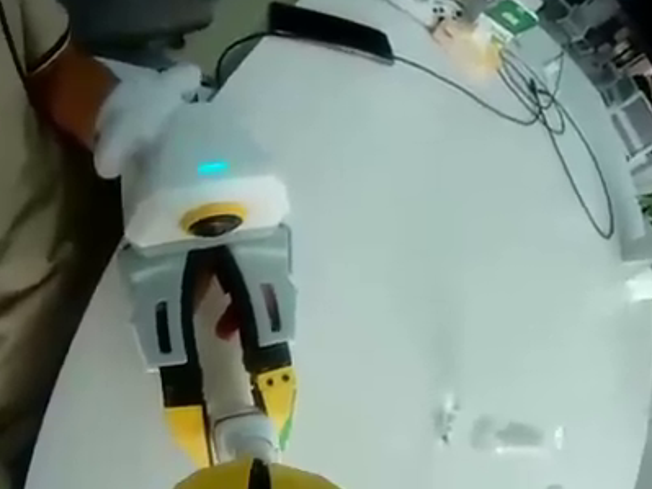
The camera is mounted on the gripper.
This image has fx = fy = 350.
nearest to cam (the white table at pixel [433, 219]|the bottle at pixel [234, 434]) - The bottle.
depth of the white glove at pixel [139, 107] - 11.4 cm.
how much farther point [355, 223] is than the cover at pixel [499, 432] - 8.1 cm.
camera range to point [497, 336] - 33.3 cm.
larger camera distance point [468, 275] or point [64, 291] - Point [468, 275].
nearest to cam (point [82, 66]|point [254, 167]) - Point [254, 167].
